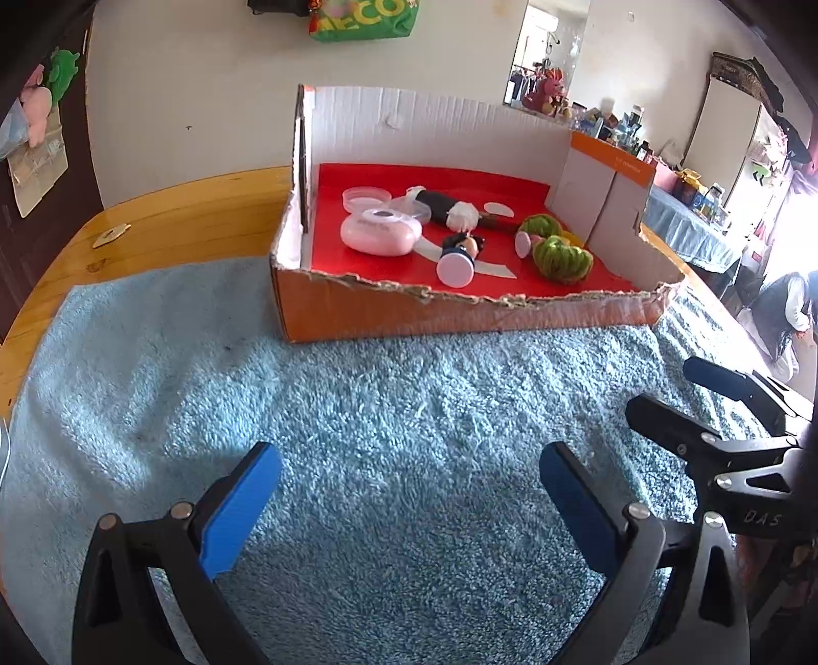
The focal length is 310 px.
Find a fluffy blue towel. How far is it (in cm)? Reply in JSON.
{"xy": [410, 534], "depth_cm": 10.1}
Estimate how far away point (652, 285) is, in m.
0.20
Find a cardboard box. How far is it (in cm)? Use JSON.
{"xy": [600, 187], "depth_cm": 23.8}
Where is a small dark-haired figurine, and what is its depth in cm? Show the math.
Position in the image: (461, 248)
Opposite edges: (441, 253), (474, 264)
Apparent size = √((474 − 441)² + (264 − 253)²) = 35 px
Real size ≈ 1.9 cm
Depth = focal length × real size ÷ apparent size = 310 × 1.9 ÷ 35 = 16.8 cm
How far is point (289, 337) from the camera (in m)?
0.14
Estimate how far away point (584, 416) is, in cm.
14.3
